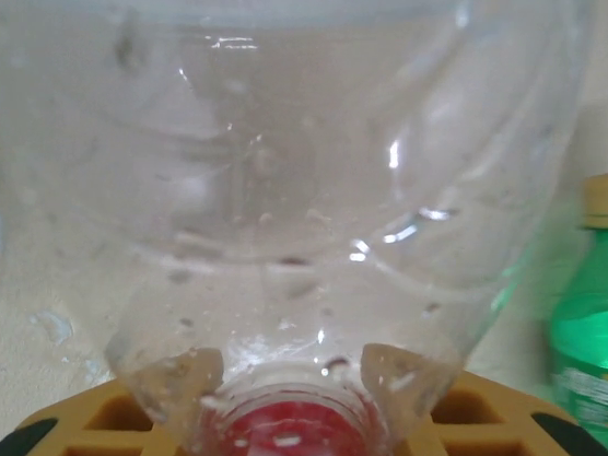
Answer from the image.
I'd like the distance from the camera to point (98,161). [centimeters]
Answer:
15.1 cm
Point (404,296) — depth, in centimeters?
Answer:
17.7 cm
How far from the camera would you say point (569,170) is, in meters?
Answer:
0.184 m
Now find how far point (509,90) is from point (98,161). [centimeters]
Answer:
17.1 cm
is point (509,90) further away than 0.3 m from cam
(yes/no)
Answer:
No
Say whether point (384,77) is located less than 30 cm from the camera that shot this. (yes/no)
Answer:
Yes
